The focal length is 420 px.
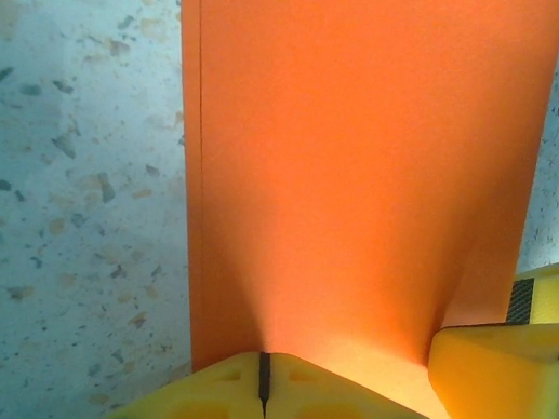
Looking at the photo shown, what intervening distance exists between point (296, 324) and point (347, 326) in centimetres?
1.6

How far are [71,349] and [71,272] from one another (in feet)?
0.044

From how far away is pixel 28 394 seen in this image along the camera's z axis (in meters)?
0.065

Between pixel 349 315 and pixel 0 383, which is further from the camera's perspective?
pixel 349 315

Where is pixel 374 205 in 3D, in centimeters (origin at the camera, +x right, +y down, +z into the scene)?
(2.2, -0.1, 9.8)

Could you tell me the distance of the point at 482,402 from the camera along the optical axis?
0.092m

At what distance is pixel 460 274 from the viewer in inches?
4.80

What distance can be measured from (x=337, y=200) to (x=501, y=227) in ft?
0.214

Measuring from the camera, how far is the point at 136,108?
0.066 m

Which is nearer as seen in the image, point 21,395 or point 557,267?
point 21,395

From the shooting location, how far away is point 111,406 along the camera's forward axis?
0.074 meters

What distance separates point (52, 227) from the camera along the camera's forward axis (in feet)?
0.203

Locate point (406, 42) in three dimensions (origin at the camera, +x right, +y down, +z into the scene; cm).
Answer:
(2.7, -3.6, 9.3)

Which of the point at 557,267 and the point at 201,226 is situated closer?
the point at 201,226

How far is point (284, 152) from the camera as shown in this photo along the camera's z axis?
8.2 cm

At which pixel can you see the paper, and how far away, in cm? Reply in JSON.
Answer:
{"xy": [368, 126], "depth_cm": 9.2}

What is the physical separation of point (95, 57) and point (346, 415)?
6.8 cm

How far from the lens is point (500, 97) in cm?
11.4
